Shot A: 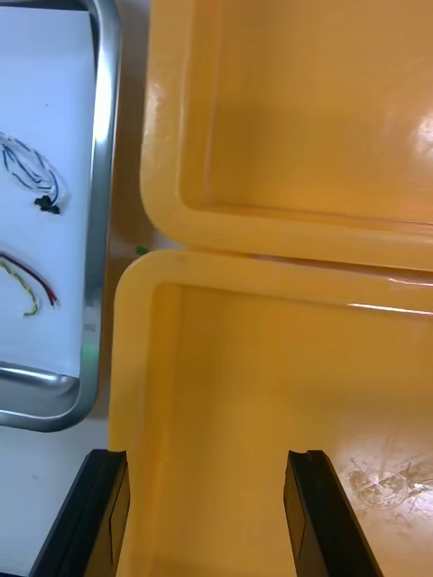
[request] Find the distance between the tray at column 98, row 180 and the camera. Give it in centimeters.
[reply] 18.3
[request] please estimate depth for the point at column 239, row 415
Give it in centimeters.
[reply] 23.7
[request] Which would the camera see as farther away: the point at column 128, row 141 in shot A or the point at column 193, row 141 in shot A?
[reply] point at column 128, row 141 in shot A
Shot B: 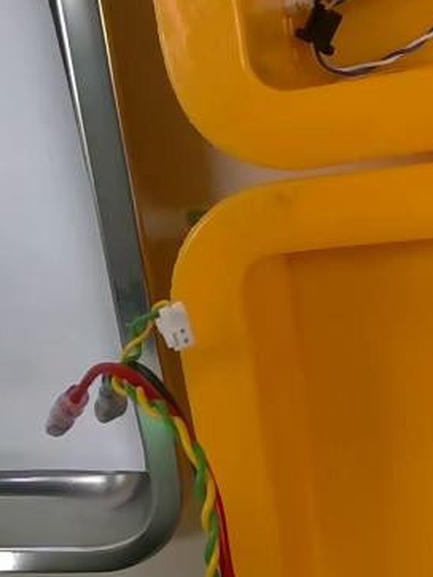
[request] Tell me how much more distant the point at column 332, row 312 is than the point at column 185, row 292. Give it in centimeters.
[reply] 6.3
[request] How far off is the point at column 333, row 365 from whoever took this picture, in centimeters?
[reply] 20.8
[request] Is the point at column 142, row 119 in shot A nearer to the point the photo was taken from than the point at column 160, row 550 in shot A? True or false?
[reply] true
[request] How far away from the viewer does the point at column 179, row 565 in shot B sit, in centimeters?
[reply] 24.5
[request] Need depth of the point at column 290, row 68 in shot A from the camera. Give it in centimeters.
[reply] 18.9
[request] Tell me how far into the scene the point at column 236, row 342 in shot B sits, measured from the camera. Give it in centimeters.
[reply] 14.2
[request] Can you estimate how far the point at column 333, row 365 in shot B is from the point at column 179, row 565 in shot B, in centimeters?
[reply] 10.9
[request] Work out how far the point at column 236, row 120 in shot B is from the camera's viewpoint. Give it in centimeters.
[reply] 13.0
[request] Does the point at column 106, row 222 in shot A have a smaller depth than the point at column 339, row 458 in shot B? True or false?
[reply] true
